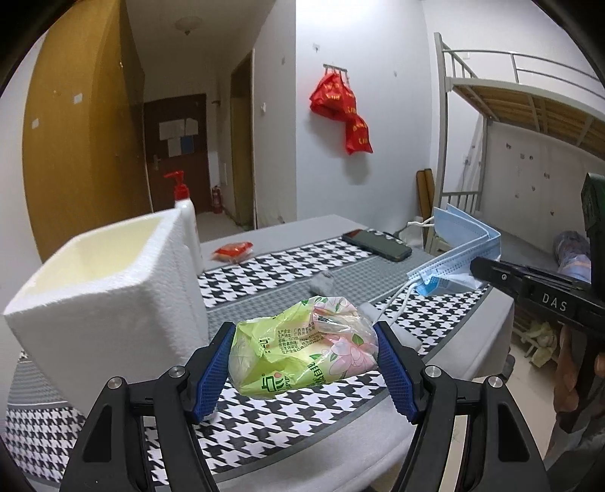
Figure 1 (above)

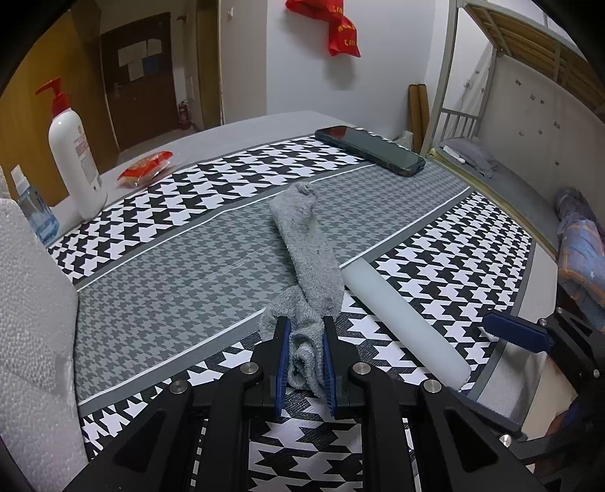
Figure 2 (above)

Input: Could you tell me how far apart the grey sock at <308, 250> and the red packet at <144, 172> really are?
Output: About 23.7 cm.
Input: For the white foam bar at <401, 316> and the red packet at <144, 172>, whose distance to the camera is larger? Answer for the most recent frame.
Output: The red packet is farther.
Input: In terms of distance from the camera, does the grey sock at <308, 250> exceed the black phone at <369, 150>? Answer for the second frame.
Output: No
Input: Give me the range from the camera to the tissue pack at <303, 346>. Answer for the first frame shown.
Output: About 9.9 cm from the camera.
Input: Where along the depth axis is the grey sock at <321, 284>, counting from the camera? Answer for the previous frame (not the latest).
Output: Depth: 34.6 cm.
